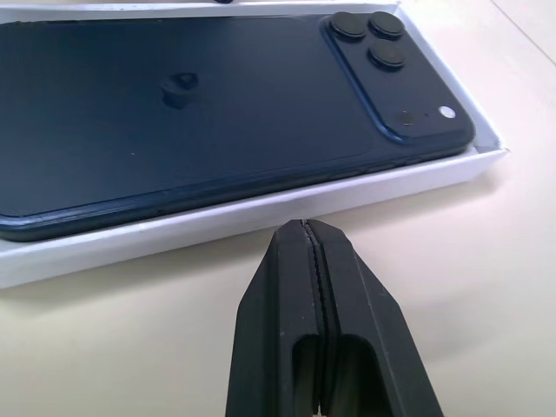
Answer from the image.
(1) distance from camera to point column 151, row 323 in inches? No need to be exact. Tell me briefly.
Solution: 4 inches.
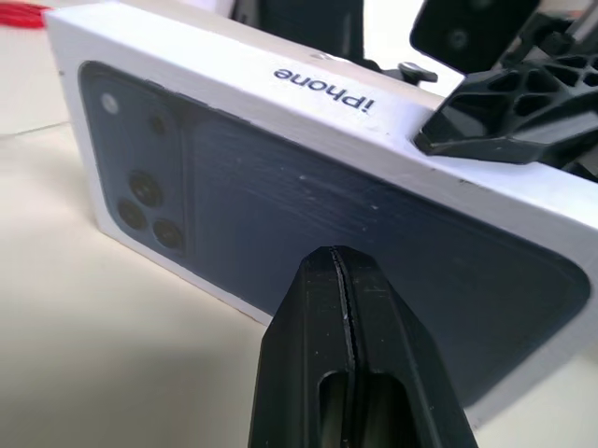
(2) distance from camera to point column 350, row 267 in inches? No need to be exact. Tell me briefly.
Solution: 3 inches.
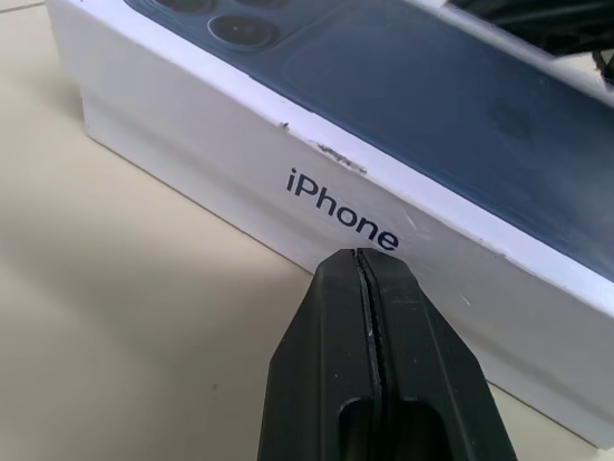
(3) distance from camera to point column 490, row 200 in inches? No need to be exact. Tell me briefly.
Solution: 4 inches.
